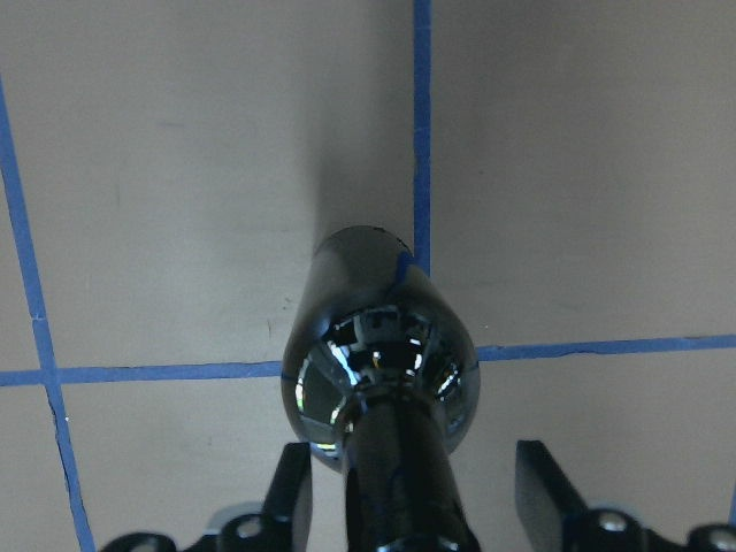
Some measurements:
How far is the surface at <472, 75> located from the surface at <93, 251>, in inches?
9.7
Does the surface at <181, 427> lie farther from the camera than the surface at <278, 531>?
yes
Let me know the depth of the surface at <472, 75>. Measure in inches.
12.1
